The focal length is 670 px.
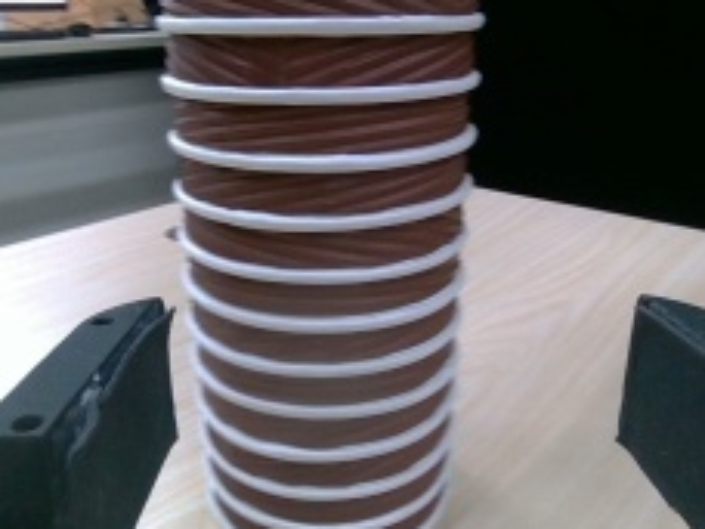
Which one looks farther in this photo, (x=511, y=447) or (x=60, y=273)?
(x=60, y=273)

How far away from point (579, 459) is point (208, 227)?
17.2cm

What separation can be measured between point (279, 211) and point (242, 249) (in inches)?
0.62

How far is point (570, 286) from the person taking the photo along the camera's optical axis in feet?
1.365

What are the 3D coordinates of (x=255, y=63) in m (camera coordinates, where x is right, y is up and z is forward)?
(-0.023, 0.046, 0.157)

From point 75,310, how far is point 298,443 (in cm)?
24.9

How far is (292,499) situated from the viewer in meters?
0.201

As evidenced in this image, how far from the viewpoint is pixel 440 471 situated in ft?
0.733

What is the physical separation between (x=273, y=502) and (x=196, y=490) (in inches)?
2.12

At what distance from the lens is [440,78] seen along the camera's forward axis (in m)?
0.170

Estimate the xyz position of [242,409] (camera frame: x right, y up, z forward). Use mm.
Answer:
(-33, -43, 196)

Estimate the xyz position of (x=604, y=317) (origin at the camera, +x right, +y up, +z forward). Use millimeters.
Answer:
(140, -30, 376)

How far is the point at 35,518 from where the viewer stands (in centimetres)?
6.7

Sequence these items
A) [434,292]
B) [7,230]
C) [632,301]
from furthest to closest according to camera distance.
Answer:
[7,230] → [632,301] → [434,292]

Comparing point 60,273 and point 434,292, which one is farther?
point 60,273

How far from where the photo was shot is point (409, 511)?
0.691ft

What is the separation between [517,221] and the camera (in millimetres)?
539

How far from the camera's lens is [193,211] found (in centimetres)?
18.2

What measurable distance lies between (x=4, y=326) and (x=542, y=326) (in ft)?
0.982

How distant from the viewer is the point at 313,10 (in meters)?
0.151

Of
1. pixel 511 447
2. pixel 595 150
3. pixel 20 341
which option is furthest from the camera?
pixel 595 150

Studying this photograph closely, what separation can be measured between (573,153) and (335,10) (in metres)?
0.578
